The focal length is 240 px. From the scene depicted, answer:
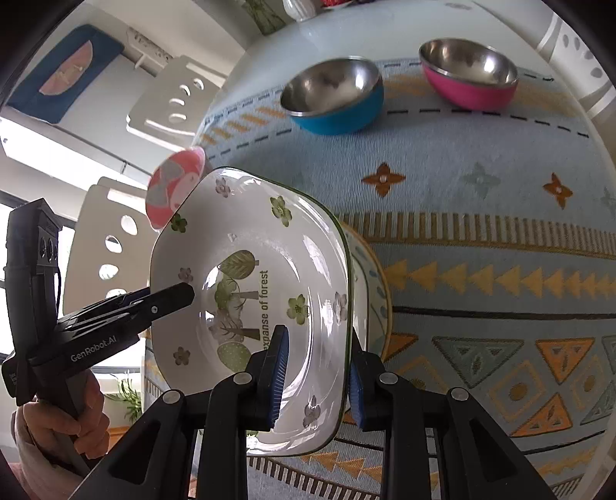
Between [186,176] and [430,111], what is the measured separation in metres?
0.360

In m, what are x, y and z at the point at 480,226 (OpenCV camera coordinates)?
(0.144, -0.038, 0.161)

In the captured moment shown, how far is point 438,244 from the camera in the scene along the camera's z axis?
177 millimetres

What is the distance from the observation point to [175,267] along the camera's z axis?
0.176m

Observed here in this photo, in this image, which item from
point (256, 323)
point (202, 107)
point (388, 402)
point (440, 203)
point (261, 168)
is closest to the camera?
point (388, 402)

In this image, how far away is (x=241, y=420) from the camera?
0.063m

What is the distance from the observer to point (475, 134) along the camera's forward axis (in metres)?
0.171

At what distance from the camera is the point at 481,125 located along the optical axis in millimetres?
169

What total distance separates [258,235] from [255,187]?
3.2 cm

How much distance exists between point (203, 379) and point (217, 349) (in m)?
0.032

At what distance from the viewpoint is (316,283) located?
125 millimetres

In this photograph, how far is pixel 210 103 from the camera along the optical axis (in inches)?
21.82

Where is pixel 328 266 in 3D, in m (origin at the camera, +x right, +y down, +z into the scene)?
(0.009, -0.003, 0.112)

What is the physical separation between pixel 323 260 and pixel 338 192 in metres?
0.137

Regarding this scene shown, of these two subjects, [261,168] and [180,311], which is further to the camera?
[261,168]

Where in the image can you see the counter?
(293, 42)

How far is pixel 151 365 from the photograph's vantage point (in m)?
0.325

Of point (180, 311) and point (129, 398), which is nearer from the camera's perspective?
point (180, 311)
